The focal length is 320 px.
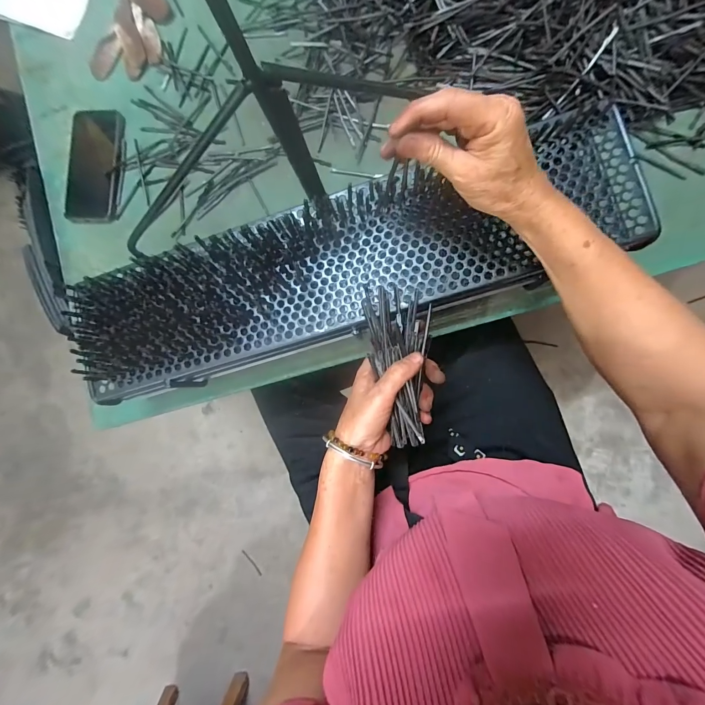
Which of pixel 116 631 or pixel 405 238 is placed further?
pixel 116 631

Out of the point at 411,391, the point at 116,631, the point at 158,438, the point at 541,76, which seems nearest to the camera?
the point at 411,391

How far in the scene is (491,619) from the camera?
201mm

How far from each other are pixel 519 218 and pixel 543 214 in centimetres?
1.7

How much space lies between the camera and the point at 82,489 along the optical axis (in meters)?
1.129

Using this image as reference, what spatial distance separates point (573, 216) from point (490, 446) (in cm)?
27.5

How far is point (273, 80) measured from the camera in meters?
0.205

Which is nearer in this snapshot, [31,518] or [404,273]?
[404,273]

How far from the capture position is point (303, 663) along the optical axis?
0.286 m

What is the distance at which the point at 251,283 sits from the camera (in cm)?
34.8

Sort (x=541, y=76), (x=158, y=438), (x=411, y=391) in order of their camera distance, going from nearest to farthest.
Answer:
(x=411, y=391), (x=541, y=76), (x=158, y=438)

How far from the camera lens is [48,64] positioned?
1.657 ft

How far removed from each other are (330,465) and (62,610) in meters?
1.620

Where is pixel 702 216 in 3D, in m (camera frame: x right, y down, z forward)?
(0.409, -0.159, 0.378)

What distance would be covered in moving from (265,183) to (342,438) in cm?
36.4

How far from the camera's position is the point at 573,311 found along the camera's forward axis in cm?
27.8

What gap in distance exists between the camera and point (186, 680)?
3.618 ft

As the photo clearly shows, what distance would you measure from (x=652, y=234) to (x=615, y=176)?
0.065 metres

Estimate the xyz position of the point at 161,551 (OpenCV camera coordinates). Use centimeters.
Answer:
(-66.3, 69.0, 112.3)

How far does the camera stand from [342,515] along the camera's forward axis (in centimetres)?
31.6

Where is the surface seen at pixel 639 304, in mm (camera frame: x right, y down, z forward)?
(216, -36, 243)

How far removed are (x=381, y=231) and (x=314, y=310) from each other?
10.8 cm

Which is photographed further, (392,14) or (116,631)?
(116,631)
